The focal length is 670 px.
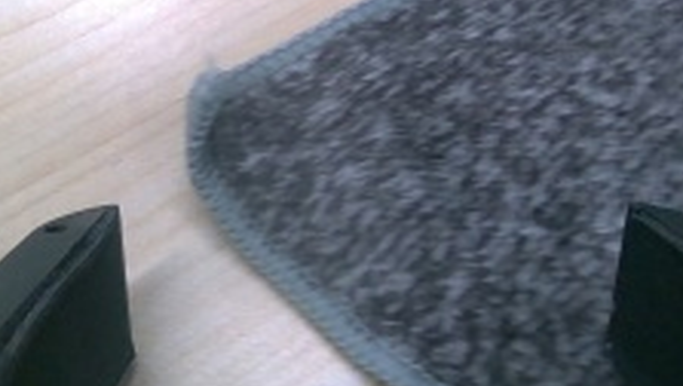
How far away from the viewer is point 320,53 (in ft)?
0.449

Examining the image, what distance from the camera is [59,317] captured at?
0.070m

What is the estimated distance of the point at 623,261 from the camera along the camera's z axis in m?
0.091

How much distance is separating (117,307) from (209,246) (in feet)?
0.076

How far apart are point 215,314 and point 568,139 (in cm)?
7.4

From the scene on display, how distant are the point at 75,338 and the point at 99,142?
5.6 centimetres

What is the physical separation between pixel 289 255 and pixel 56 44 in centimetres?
6.7

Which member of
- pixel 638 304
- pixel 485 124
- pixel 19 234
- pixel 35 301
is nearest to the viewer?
pixel 35 301

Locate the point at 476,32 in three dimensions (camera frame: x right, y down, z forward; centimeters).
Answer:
(2.8, -3.4, 14.4)

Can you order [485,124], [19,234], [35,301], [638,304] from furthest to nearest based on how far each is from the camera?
[485,124], [19,234], [638,304], [35,301]

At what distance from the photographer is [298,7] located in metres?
0.143

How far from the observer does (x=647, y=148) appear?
0.122 meters

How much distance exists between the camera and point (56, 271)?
0.072m

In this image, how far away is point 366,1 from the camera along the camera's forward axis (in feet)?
0.480

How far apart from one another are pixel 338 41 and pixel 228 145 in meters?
0.035

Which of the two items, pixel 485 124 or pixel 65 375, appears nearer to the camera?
pixel 65 375

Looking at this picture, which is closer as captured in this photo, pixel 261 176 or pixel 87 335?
pixel 87 335

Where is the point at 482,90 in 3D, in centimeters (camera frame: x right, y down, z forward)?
(2.8, -2.0, 13.5)

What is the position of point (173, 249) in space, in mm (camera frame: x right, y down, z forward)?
(-29, 10, 112)

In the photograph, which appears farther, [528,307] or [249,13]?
[249,13]

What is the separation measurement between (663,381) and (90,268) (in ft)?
0.235

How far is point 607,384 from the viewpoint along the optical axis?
3.56 inches

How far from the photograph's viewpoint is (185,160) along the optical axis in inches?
4.76
